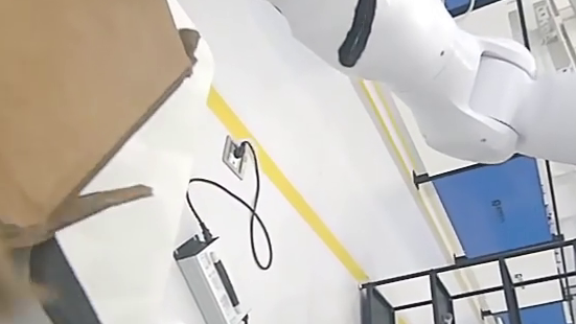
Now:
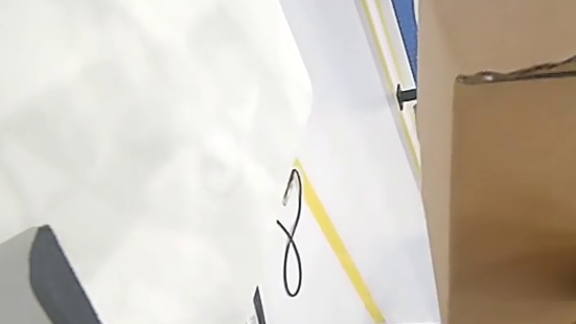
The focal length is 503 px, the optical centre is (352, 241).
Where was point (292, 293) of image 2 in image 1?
[264, 266]
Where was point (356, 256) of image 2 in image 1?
[328, 218]
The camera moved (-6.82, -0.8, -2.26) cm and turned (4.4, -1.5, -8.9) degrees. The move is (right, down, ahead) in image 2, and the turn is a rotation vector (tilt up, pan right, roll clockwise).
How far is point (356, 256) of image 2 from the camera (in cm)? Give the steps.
Match in image 1: (328, 218)
Lens distortion: small
Corrected for the turn = (328, 218) rotated by (-4.4, 1.5, 8.9) degrees = (342, 254)
Shift in x = 342 - 356 = -14 px
Pixels from centre = 342 - 352 = -10 px
Depth = (focal length × move right - pixels from centre × move ahead) / shift = (503 × (-6.82) - (-10) × (-2.26)) / (-14) = (-3430.46 - 22.6) / (-14) = -3453.06 / (-14) = 246.6 cm
